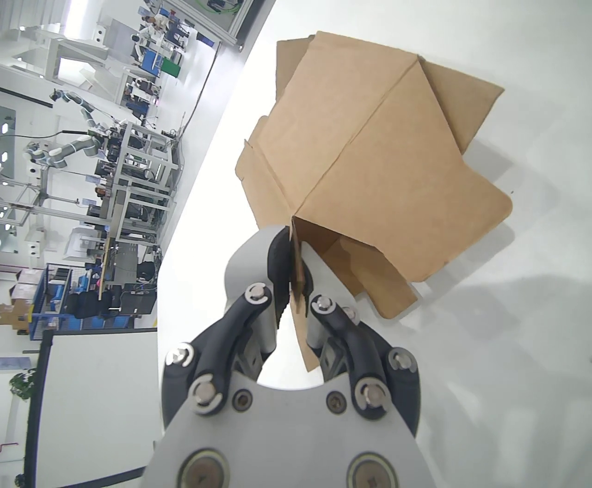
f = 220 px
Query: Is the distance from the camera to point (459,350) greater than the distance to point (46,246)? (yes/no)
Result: no
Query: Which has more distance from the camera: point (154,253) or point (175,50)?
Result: point (175,50)
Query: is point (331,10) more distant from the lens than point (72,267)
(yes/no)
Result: no
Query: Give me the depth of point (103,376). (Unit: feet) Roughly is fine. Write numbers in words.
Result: two feet
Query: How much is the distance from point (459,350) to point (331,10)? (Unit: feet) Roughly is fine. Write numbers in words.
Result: one foot
